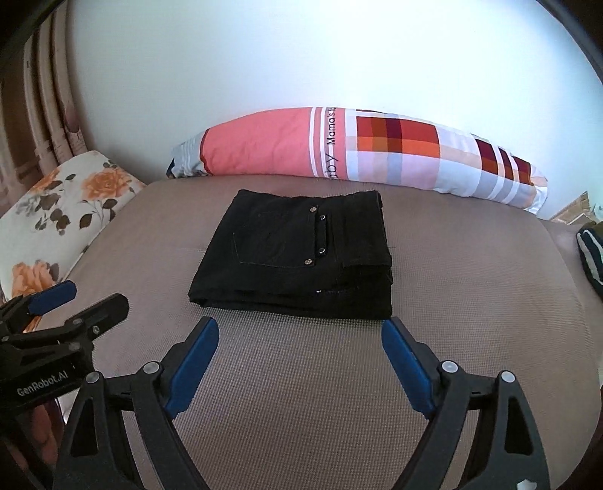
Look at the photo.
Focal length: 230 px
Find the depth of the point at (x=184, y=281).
Roughly 32.6 centimetres
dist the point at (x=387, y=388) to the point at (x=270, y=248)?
Roughly 23.2 centimetres
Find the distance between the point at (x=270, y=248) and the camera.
Roughly 32.1 centimetres
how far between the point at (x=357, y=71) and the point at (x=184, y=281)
Roughly 53.9 centimetres
